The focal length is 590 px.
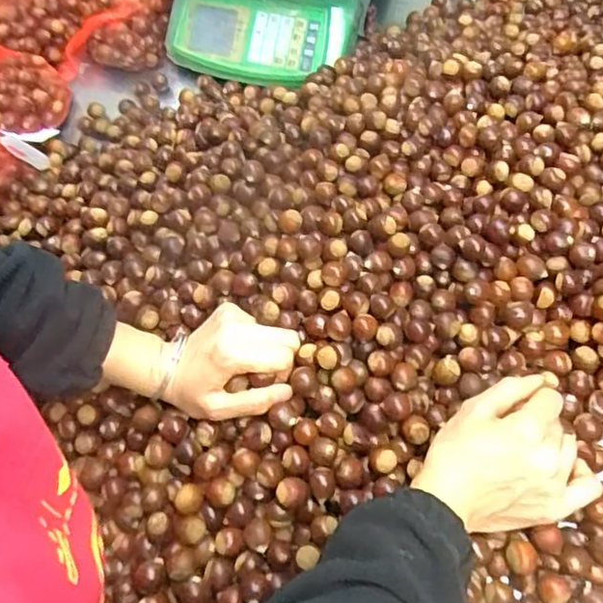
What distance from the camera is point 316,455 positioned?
0.472 m

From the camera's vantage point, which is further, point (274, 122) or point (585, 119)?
point (274, 122)

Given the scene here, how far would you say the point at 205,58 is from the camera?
2.296 ft

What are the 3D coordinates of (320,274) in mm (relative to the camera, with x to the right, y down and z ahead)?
(17, -24, 511)

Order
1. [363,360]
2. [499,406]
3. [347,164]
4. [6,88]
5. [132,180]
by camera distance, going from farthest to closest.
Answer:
[6,88], [132,180], [347,164], [363,360], [499,406]

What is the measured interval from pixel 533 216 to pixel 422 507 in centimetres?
26.5

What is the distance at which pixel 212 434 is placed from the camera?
495 mm

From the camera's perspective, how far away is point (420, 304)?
1.688 ft

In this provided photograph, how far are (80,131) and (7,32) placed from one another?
17.6cm

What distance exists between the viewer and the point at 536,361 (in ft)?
1.674

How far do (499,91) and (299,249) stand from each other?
27.1 cm

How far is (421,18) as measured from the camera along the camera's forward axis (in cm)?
70.6

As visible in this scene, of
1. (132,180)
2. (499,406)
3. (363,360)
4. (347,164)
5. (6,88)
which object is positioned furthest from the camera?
(6,88)

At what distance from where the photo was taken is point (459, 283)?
0.513 m

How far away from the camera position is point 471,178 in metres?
0.559

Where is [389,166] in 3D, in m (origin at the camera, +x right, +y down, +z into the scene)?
(0.087, -0.133, 0.568)

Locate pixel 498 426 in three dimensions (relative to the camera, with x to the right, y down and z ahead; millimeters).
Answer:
(142, 89, 429)

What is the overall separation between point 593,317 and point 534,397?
0.343 feet

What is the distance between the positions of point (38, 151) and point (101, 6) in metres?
0.232

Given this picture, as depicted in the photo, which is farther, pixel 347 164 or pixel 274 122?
pixel 274 122

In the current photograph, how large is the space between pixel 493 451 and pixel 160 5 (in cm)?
65.5

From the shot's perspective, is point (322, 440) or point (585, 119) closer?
point (322, 440)

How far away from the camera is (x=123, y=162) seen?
2.112 ft
